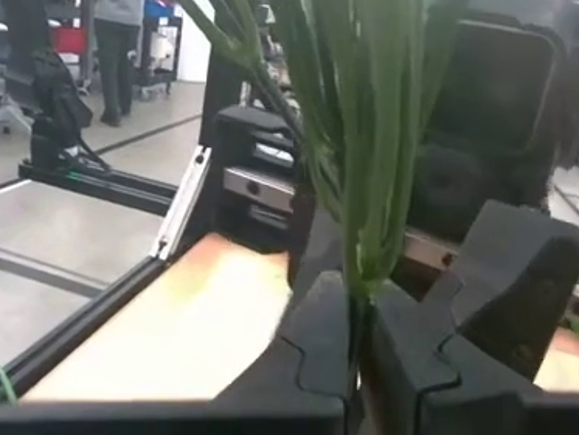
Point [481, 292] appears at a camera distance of 12.4 centimetres.
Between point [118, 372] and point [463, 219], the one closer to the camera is point [463, 219].
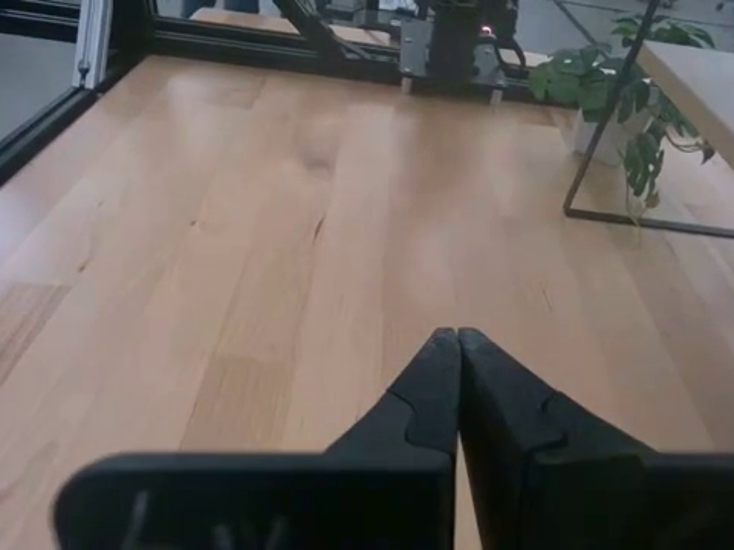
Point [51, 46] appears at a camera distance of 55.9 centimetres.
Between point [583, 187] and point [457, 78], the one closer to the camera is point [583, 187].
